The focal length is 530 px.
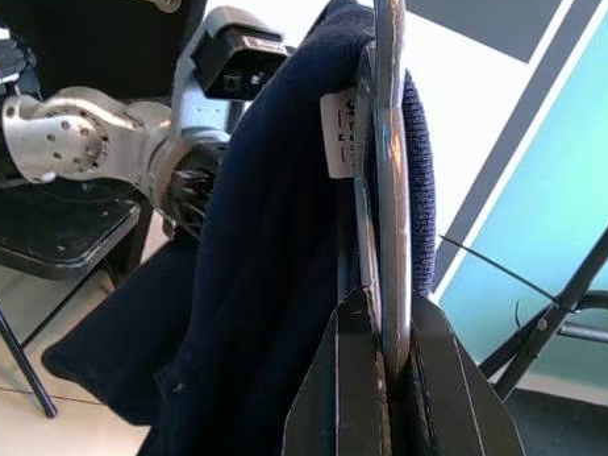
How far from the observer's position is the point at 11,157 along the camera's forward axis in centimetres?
34.9

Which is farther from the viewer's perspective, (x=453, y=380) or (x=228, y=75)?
(x=228, y=75)

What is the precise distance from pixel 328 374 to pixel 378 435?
1.2cm

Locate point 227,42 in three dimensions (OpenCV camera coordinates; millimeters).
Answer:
(-39, -95, 278)

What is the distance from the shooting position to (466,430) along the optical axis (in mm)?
65

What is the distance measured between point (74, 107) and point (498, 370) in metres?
0.546

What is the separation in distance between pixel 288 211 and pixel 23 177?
0.269 m

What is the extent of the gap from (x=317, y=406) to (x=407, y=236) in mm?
27

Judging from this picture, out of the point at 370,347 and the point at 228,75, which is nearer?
the point at 370,347

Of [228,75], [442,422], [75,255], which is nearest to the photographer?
[442,422]

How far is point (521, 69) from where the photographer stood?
41.35 inches

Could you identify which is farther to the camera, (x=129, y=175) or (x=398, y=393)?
(x=129, y=175)

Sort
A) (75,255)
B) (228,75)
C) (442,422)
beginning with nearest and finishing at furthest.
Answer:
(442,422), (228,75), (75,255)

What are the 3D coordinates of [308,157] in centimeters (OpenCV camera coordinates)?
(0.1, -2.0, 15.0)

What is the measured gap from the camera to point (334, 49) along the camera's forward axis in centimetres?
12.6

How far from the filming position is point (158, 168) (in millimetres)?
314

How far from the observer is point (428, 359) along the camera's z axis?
0.245ft

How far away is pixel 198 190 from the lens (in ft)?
0.989

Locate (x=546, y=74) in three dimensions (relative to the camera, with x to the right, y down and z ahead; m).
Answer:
(0.493, -0.312, 1.046)

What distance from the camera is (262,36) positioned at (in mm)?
282

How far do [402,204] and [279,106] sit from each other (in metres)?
0.076

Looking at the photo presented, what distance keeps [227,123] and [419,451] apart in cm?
27.5

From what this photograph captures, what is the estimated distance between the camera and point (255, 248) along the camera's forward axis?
168mm
